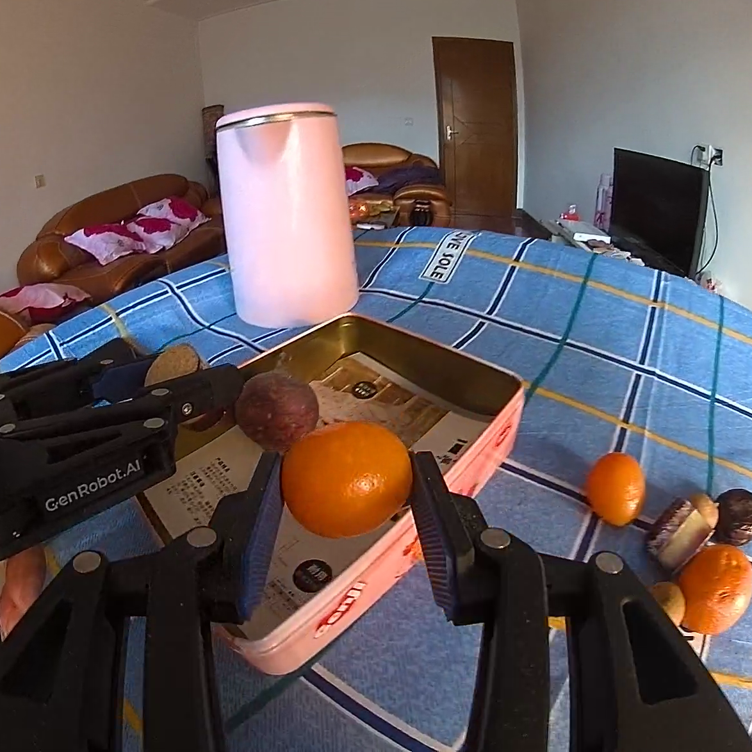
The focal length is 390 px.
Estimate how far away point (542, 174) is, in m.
3.129
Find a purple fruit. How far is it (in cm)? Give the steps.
Position in the image: (277, 410)
Edges: (244, 432), (308, 384)
Apparent size = √((308 - 244)² + (432 - 384)²) = 80 px
Real size ≈ 4.8 cm
Distance from the camera = focal length · real size / apparent size = 390 · 4.8 / 80 = 23.4 cm
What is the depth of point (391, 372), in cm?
29.7
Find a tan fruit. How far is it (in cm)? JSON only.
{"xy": [173, 360], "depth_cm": 17.6}
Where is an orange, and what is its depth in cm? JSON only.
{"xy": [346, 476], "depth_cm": 10.2}
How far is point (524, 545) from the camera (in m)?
0.072
